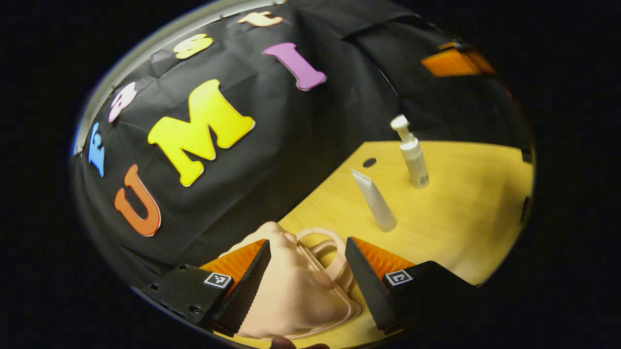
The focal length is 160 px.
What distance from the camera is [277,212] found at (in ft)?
1.57

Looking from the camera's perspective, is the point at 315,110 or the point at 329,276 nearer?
the point at 329,276

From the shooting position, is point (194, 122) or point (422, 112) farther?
point (422, 112)

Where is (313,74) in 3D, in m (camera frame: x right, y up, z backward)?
(0.012, 0.429, -0.454)

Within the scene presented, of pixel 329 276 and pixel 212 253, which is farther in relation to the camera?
pixel 212 253

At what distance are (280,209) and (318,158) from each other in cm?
22.6

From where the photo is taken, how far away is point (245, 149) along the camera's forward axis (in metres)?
0.41

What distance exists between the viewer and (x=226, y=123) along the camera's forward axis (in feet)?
1.24

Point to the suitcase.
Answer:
(291,291)

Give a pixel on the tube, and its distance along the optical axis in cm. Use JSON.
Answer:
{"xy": [375, 201], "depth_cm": 20.1}

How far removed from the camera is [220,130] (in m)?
0.38

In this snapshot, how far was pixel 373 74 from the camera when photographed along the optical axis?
441 millimetres

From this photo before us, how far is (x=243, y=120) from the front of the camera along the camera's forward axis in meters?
0.40

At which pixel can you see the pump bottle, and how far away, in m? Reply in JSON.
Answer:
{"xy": [412, 155], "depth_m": 0.228}

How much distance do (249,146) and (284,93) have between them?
22.7 cm

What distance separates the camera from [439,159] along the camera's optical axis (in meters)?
0.28

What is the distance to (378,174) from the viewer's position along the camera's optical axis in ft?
1.29

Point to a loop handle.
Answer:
[330, 249]

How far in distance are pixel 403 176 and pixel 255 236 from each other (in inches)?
14.08

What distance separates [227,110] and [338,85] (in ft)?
1.38

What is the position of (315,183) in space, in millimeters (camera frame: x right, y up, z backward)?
(19, -28, -516)
